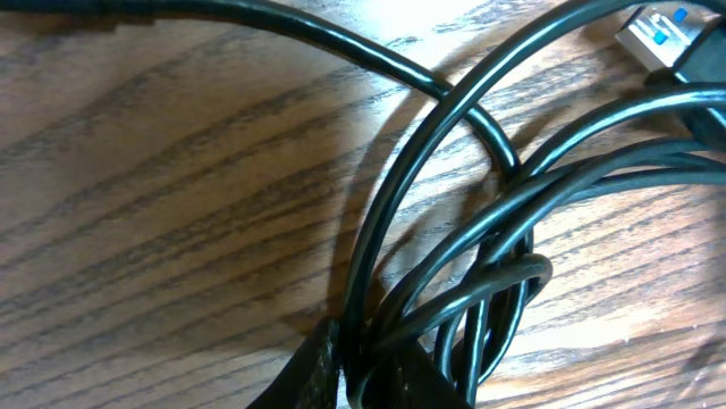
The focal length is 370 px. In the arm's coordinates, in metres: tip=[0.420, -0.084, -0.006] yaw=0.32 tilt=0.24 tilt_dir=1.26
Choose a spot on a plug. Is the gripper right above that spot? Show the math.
Plug: at (669, 34)
Where the gripper would land: (360, 335)
Error right in the image ≈ 0.074 m
Error up in the image ≈ 0.074 m
Image right, in the arm's axes = (cos(yaw), sin(yaw)) = (cos(0.32), sin(0.32)) = (0.949, 0.315)
Image up, in the arm's axes = (-sin(yaw), cos(yaw)) = (-0.315, 0.949)
Move = error right · image right + error up · image up = 0.074 · (0.949, 0.315) + 0.074 · (-0.315, 0.949) = (0.047, 0.094) m
Target = tip + move = (0.420, -0.084) + (0.047, 0.094) = (0.467, 0.010) m
Length of the move = √(0.047² + 0.094²) = 0.105 m
Lined up (within 0.02 m)? 0.105 ≥ 0.02, so no
